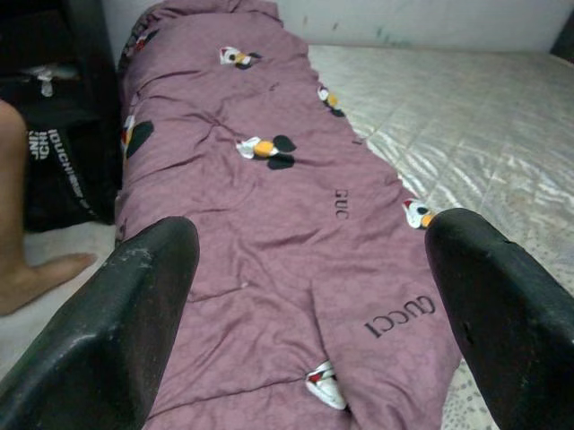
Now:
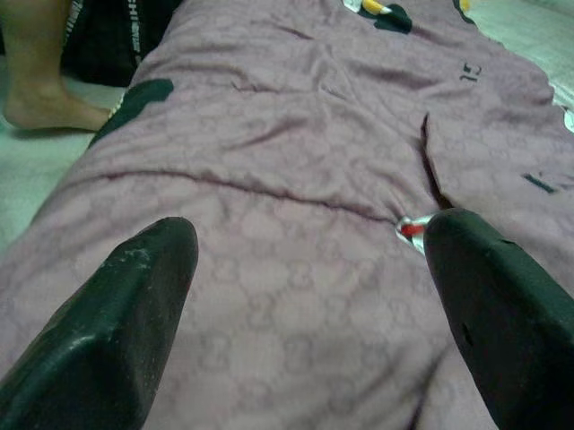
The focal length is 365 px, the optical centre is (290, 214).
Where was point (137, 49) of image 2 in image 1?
[80, 195]
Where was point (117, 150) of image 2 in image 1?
hidden
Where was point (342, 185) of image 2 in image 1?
[269, 371]
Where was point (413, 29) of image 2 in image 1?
[295, 160]
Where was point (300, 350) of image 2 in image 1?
out of view
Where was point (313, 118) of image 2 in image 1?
[243, 314]
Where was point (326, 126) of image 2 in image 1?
[252, 314]
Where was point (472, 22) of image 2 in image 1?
[340, 114]
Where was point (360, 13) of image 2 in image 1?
[254, 158]
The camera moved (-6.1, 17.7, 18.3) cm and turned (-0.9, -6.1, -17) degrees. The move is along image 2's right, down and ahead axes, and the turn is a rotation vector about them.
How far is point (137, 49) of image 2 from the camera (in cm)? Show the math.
Match in image 1: (80, 195)
Lens distortion: small
Corrected for the turn = (80, 195) rotated by (0.9, 6.1, 17) degrees = (143, 138)
Shift in y = 138 − 49 = 89 px
Pixels from centre = 138 − 214 = -76 px
Depth = (focal length × move down − pixels from centre × move ahead) ÷ shift = (365 × 17.7 − (-76) × 18.3) ÷ 89 = (6460.5 − (-1390.8)) ÷ 89 = 7851.3 ÷ 89 = 88.2 cm
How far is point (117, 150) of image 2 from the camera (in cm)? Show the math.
Match in image 1: hidden, so can't triangulate
Estimated depth ≈ 22.6 cm
